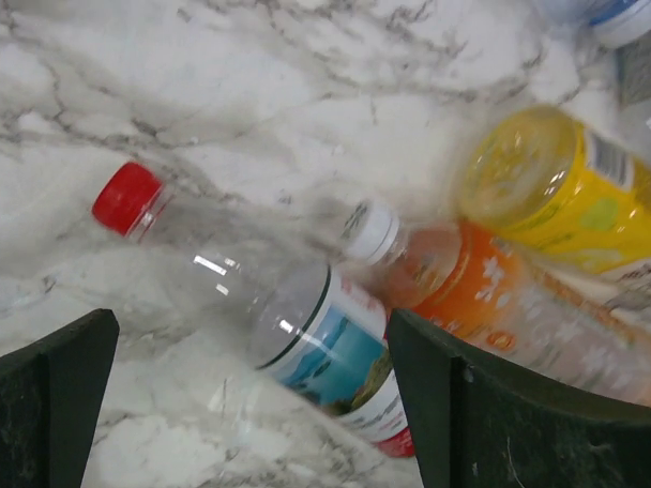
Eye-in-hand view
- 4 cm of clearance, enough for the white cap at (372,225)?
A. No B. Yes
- B.
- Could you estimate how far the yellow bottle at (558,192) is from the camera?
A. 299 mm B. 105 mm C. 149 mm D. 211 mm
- D.
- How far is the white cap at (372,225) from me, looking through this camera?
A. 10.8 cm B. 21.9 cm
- B.
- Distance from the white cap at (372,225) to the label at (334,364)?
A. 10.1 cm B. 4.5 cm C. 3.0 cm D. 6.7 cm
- D.
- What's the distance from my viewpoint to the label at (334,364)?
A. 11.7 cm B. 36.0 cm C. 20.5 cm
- C.
